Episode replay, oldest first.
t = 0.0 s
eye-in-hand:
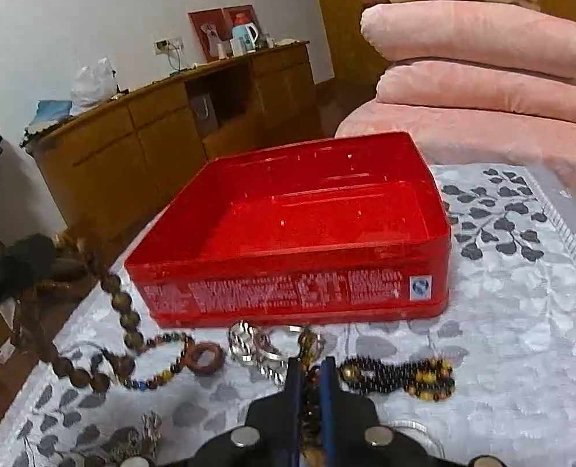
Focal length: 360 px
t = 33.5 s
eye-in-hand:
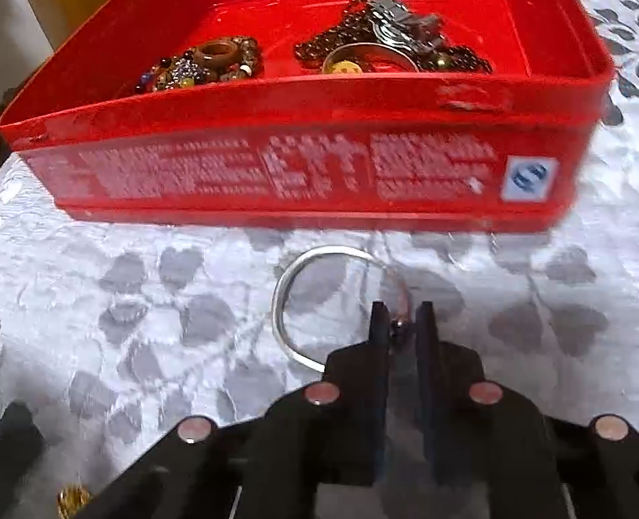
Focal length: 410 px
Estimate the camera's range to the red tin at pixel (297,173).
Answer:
The red tin at pixel (297,173) sits about 12.8 cm away.
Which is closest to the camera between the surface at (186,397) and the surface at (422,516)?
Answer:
The surface at (422,516) is closer to the camera.
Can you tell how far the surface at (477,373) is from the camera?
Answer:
I'd estimate 8.2 cm.
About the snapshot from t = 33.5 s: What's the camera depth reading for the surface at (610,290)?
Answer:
Maybe 11.5 cm.
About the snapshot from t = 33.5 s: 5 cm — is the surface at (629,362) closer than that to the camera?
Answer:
no
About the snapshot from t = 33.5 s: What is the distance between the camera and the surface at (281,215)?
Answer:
Around 14.8 cm.
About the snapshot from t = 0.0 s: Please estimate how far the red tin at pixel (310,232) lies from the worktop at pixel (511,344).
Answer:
roughly 22.7 cm
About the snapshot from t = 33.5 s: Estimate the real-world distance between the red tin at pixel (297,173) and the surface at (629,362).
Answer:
Roughly 12.5 cm.
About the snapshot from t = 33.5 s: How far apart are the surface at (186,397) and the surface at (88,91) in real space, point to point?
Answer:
Estimated: 17.8 cm.
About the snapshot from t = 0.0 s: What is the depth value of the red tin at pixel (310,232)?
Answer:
Depth: 36.9 cm.
